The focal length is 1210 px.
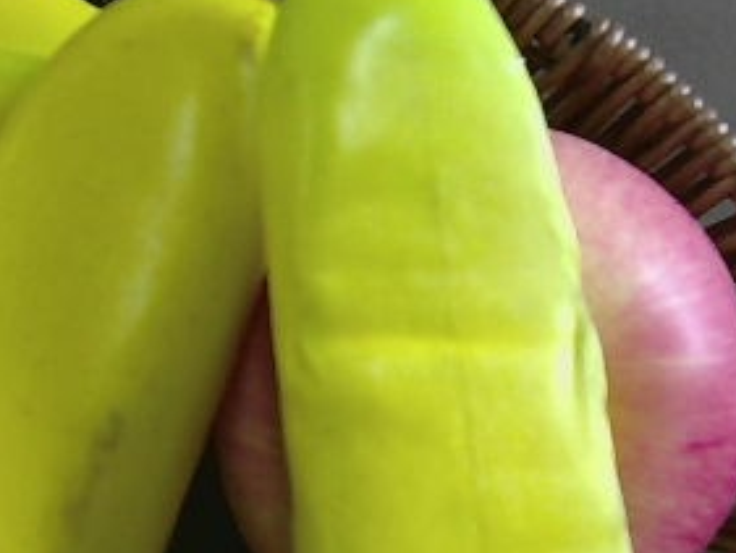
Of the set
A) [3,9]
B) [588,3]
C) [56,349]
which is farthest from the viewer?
[588,3]

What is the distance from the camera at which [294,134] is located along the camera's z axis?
4.78 inches

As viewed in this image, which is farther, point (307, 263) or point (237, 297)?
point (237, 297)

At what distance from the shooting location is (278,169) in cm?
12.2

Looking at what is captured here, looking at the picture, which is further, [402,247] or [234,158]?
[234,158]

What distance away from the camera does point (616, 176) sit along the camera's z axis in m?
0.168

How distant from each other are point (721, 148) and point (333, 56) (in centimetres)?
9.8

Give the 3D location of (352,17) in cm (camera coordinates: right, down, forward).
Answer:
(-0.2, -2.6, 12.4)

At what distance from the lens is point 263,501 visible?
6.00 inches

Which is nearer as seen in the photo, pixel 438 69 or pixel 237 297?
pixel 438 69

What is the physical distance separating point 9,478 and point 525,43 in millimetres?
113

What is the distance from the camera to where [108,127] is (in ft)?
0.474

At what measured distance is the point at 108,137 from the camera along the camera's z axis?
144 mm

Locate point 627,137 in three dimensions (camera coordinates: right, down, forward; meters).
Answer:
(0.044, -0.024, 0.206)

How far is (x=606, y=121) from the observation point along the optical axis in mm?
206

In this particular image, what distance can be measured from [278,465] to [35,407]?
33 millimetres

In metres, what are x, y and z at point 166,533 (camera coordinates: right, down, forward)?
(-0.024, 0.031, 0.147)

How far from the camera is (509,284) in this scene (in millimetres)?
117

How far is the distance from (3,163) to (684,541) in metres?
0.102

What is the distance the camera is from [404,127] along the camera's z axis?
0.392ft

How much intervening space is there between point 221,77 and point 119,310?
0.030 m

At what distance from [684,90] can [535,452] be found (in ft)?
0.342

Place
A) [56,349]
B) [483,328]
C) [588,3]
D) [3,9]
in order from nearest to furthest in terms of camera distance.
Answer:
[483,328] < [56,349] < [3,9] < [588,3]
